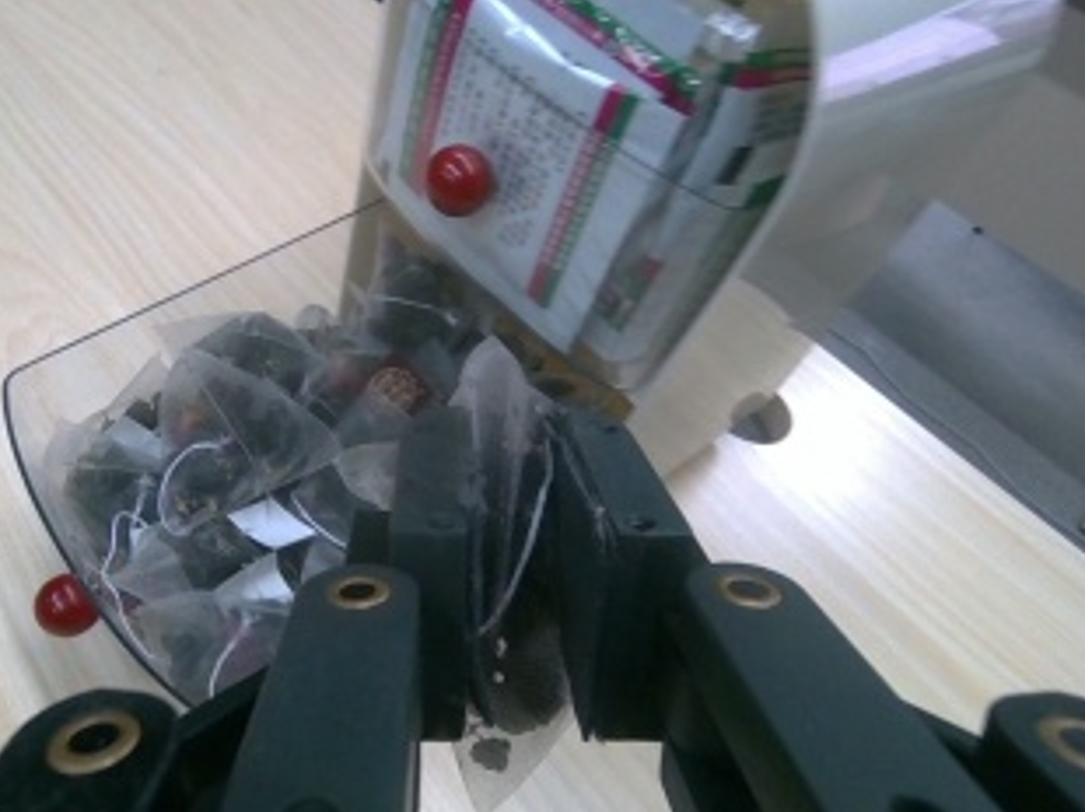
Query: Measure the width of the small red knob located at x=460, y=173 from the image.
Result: 1.5 centimetres
